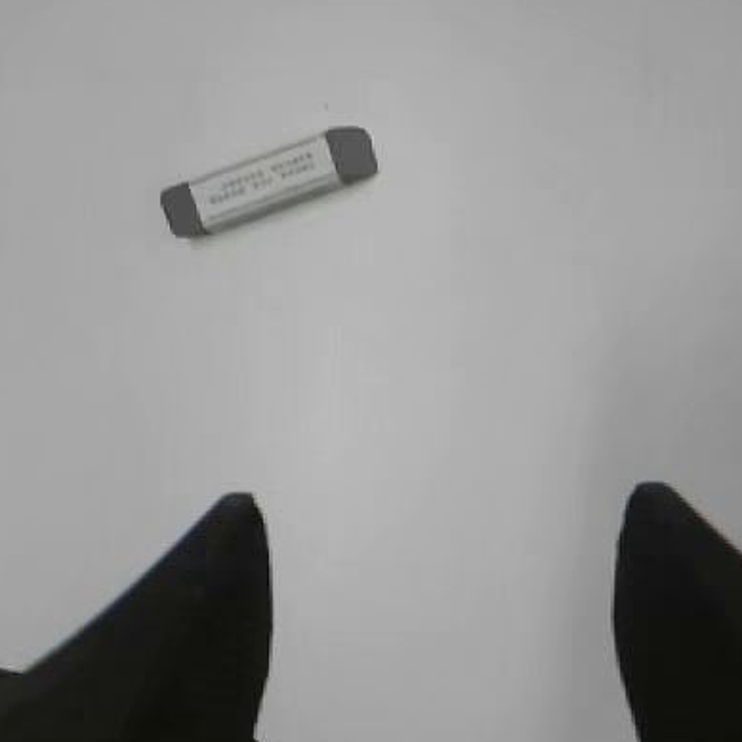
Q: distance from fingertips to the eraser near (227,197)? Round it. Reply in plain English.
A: Estimated at 7 inches.
